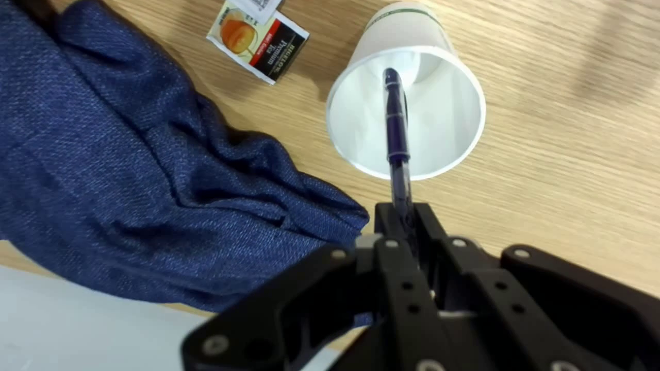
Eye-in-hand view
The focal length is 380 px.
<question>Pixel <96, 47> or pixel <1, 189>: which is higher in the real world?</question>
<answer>pixel <1, 189></answer>
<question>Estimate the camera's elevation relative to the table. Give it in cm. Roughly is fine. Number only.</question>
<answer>28</answer>
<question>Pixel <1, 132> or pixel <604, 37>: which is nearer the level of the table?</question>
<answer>pixel <604, 37></answer>
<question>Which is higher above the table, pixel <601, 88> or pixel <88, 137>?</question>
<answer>pixel <88, 137></answer>
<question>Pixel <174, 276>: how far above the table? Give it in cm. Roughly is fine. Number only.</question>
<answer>9</answer>
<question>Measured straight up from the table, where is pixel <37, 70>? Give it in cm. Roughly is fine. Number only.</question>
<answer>5</answer>
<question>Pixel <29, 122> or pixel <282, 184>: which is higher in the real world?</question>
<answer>pixel <29, 122></answer>
